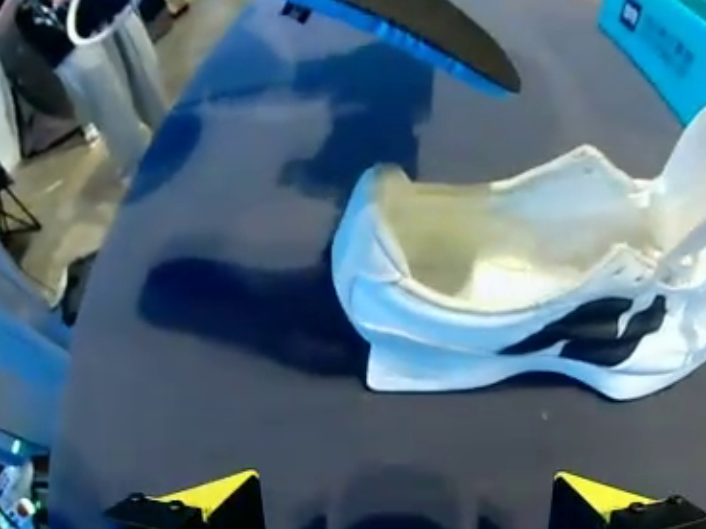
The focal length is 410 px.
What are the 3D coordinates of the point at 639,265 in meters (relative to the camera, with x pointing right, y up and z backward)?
(0.118, 0.004, -0.138)

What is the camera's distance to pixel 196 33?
8.798 ft

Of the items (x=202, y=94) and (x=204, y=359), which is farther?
(x=202, y=94)

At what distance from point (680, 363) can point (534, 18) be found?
615 mm

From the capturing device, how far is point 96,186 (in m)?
1.702

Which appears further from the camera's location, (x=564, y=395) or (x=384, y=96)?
(x=384, y=96)

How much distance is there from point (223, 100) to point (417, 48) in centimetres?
41.2

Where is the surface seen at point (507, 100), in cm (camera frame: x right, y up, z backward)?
(15.7, 18.3, -38.8)

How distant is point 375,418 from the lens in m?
0.220

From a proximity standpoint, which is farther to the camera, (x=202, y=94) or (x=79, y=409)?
(x=202, y=94)

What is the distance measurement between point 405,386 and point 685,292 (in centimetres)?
16.6

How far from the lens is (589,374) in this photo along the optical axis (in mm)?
199

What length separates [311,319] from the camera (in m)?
0.262

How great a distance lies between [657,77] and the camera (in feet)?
1.318

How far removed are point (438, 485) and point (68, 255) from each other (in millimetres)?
1853

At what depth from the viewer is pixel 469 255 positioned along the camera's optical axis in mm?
219

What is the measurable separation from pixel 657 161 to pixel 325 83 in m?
0.369

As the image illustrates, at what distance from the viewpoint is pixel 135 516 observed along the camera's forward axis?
6.5 cm

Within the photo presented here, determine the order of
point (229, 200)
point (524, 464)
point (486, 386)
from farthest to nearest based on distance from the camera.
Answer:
point (229, 200) → point (486, 386) → point (524, 464)

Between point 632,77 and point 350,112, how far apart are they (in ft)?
1.321

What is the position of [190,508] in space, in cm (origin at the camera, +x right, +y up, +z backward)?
(-3.7, -5.0, -7.1)

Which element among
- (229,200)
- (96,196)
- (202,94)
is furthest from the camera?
(96,196)

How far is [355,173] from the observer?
336mm
